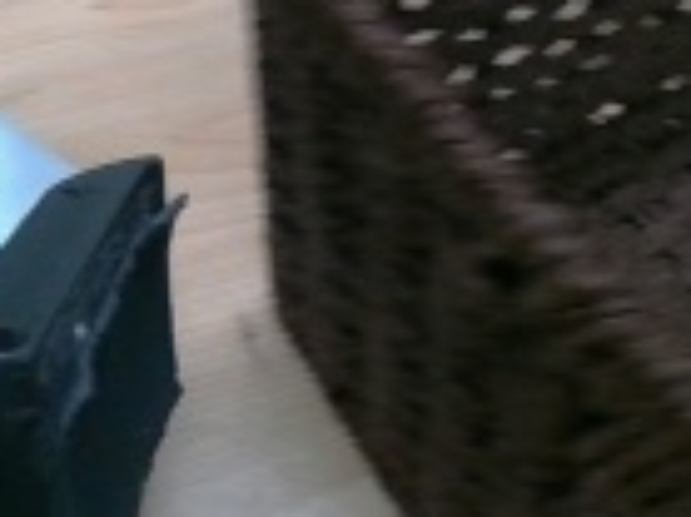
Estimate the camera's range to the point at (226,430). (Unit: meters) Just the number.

0.244

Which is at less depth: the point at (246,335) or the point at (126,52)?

point at (246,335)

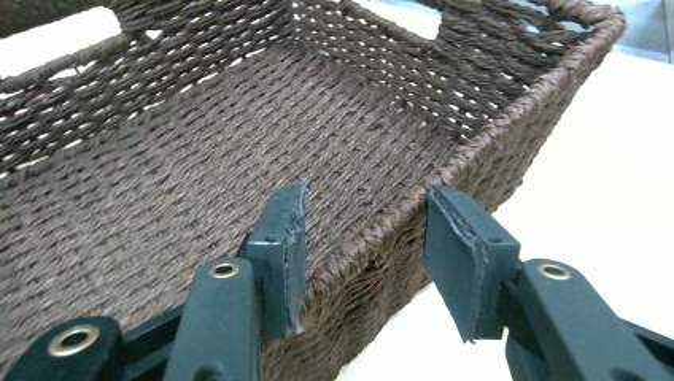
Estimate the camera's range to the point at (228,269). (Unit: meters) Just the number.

0.070

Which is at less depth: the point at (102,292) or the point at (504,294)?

point at (504,294)

